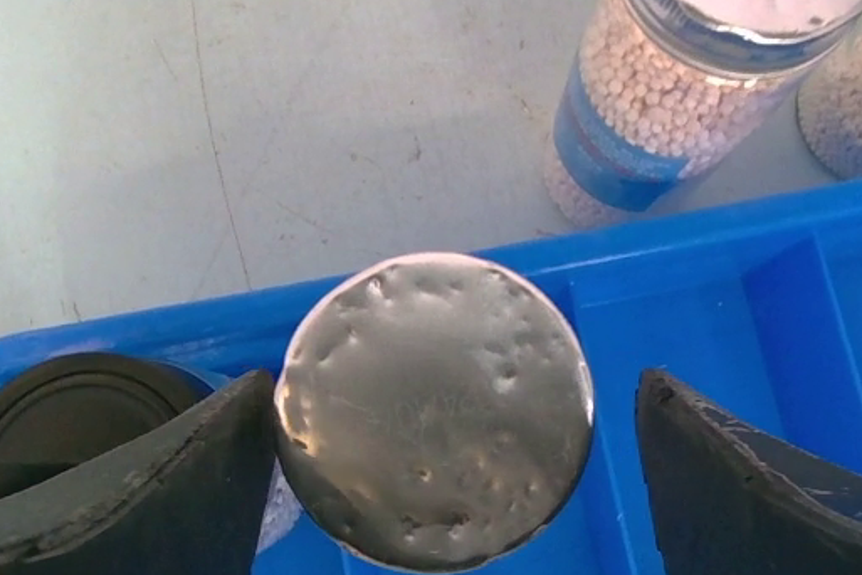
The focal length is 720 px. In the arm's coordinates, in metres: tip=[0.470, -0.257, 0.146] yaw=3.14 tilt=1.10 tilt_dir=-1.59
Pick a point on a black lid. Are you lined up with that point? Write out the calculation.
Black lid: at (59, 411)
Going straight down, the gripper lands at: (456, 389)
Offset right in the image ≈ -0.089 m
Offset up in the image ≈ -0.003 m
Image right, in the arm's axes = (cos(yaw), sin(yaw)) = (cos(3.14), sin(3.14)) = (-1.000, 0.002)
Image up, in the arm's axes = (-sin(yaw), cos(yaw)) = (-0.002, -1.000)
Move = offset right × image right + offset up × image up = -0.089 × (-1.000, 0.002) + (-0.003) × (-0.002, -1.000) = (0.089, 0.003) m
New position = tip + move = (0.470, -0.257) + (0.089, 0.003) = (0.559, -0.254) m
Distance to move = √(0.089² + 0.003²) = 0.089 m
Lined up (within 0.02 m)? 0.089 ≥ 0.02, so no
